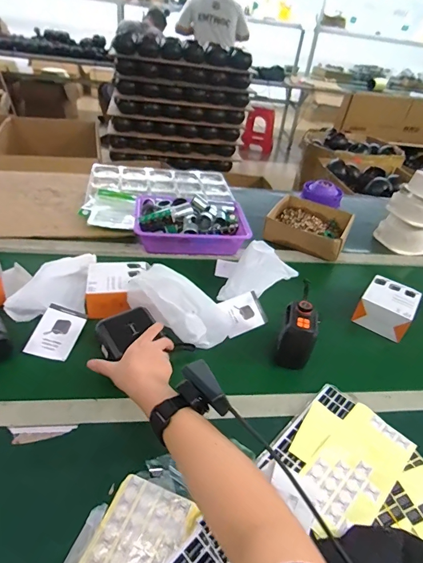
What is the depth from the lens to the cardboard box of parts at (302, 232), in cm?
101.0
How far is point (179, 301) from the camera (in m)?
0.635
